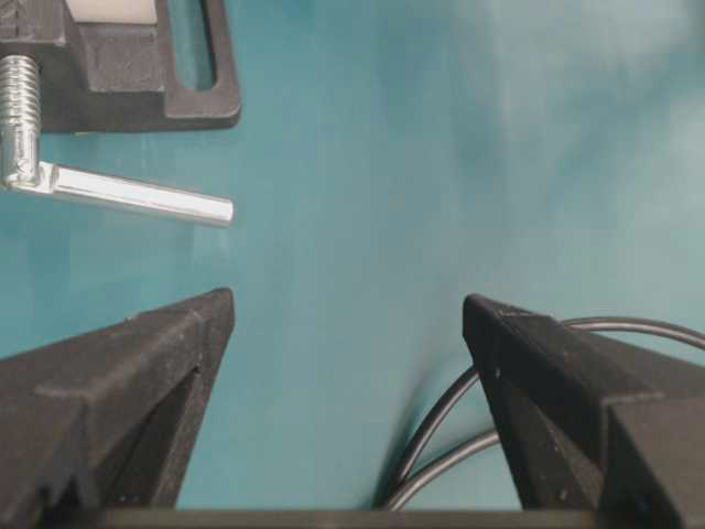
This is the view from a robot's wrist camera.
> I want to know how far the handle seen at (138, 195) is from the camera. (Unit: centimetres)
24.0
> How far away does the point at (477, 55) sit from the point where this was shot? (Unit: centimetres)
35.8
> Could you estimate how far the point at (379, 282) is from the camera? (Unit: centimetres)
29.2
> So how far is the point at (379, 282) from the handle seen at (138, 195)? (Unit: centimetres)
10.5
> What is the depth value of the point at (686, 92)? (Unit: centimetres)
39.5
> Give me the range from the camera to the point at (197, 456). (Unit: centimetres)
24.5
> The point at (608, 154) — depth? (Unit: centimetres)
35.8
